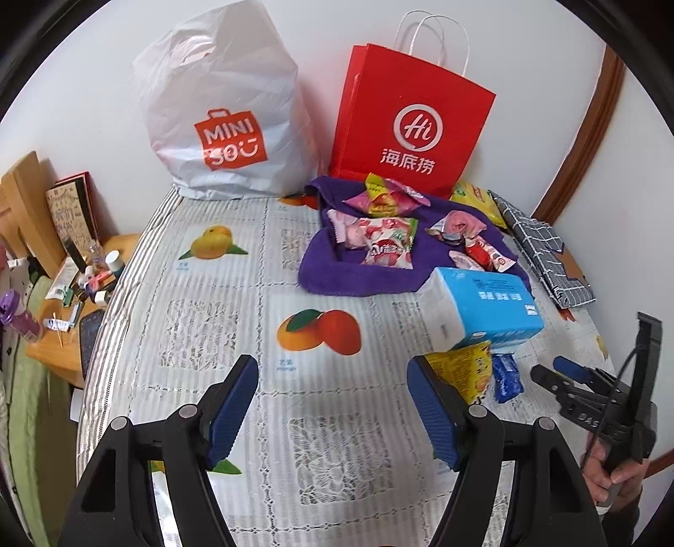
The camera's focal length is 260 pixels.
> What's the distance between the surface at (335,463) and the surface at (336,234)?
24.1 cm
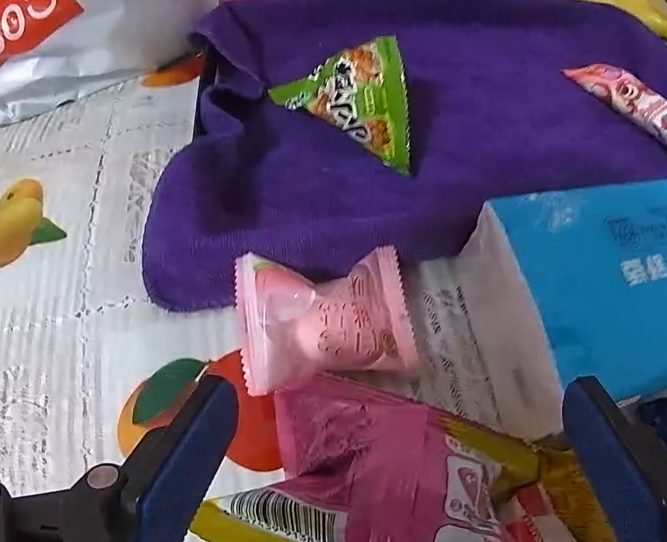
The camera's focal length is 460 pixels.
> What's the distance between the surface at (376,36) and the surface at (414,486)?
29.7 cm
